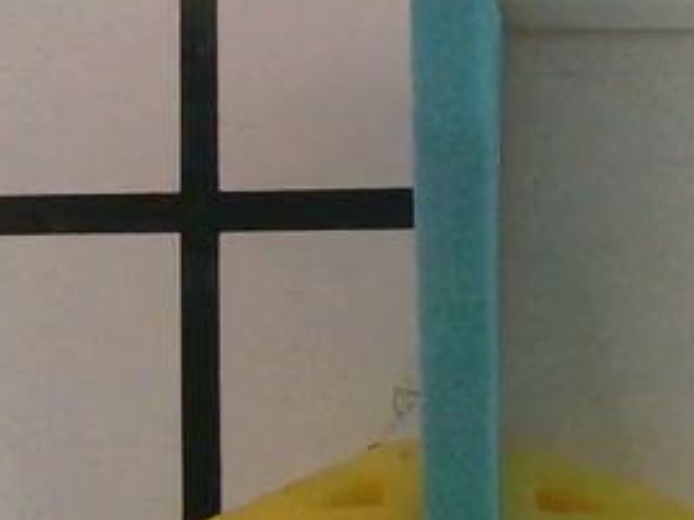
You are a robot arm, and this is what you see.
Is the spot at x=130, y=456 less than 2 in from the camera?
Answer: nope
Verify: the spot at x=485, y=435 has smaller depth from the camera than the spot at x=296, y=469.
Answer: yep
Depth of the spot at x=511, y=89 from the viewer? (in inches)
Answer: 4 in
Estimate how far from the lens the spot at x=335, y=415 is. (in inches)
Answer: 4 in
Find the depth of the spot at x=314, y=192. (in inches)
Answer: 4 in
How far is the spot at x=50, y=495 from where the picture was taken? (in inches)
Answer: 4 in
